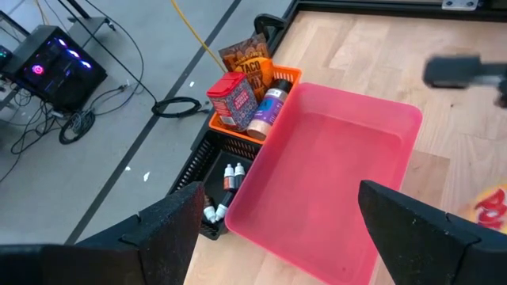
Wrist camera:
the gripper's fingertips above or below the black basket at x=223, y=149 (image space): Below.
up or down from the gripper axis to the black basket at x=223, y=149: Down.
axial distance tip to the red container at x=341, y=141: 29.8 centimetres.
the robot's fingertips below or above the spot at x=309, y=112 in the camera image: Below.
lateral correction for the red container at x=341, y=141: Right.
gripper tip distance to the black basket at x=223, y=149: 36.1 centimetres.
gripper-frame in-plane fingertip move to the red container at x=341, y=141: Right: 12.7 centimetres, down: 8.1 centimetres.
